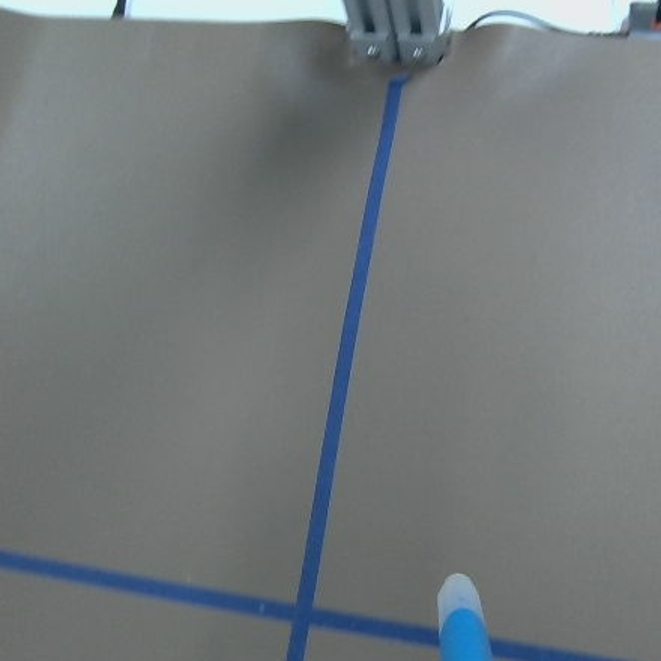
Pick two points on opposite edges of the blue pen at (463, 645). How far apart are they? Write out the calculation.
Physical size ≈ 1.3 cm
Edge pixels: (440, 647), (488, 643)
Size in pixels = √((488 - 440)² + (647 - 643)²) = 48 px
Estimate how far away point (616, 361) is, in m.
0.424
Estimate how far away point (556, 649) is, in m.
0.382
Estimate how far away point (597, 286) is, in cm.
43.9
